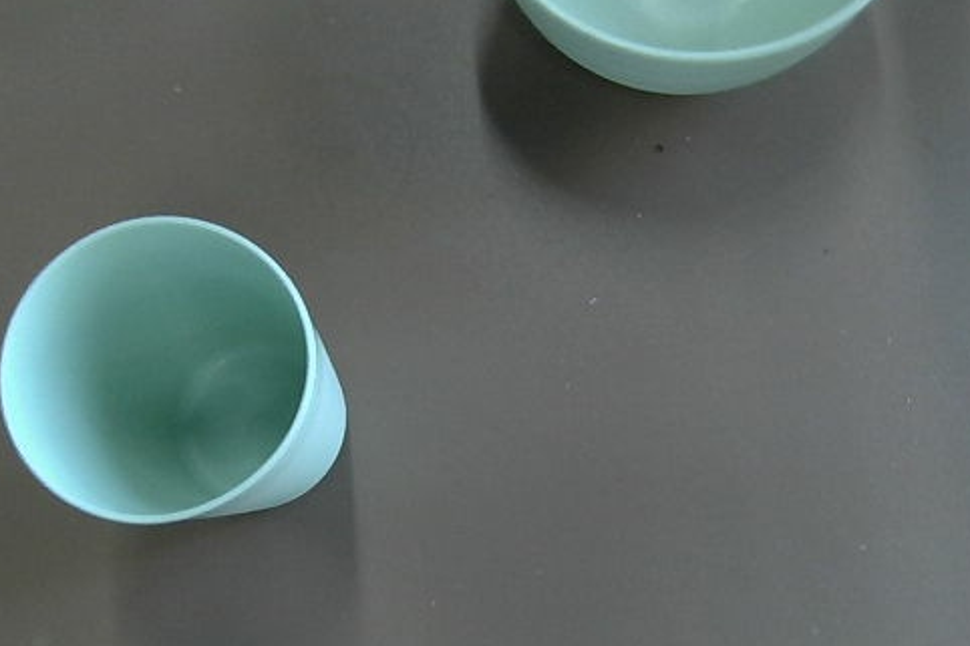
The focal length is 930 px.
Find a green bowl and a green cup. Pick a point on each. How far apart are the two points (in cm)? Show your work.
Green bowl: at (673, 19), depth ≈ 31.6 cm
Green cup: at (174, 391), depth ≈ 29.8 cm
Gap in the image plane ≈ 20.7 cm
Depth gap = 31.6 - 29.8 = 1.8 cm
Straight-line distance = sqrt(gap in the image plane^2 + depth gap^2) = sqrt(20.7^2 + 1.8^2) = 20.8 cm
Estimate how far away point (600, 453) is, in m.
0.299
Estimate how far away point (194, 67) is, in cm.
32.8
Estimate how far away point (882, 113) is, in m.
0.315
